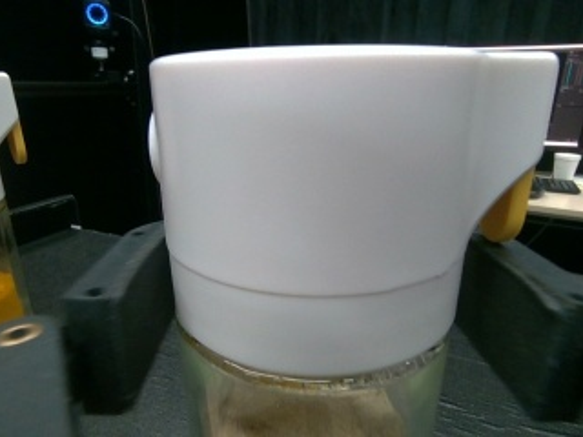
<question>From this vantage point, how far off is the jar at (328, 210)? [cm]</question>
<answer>5.5</answer>
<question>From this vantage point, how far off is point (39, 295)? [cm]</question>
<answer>23.6</answer>
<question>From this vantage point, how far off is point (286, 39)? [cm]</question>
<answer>254.2</answer>
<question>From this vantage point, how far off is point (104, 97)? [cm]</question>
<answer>113.0</answer>
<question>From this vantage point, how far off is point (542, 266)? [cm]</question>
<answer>7.6</answer>
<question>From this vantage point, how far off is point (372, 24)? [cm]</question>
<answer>242.5</answer>
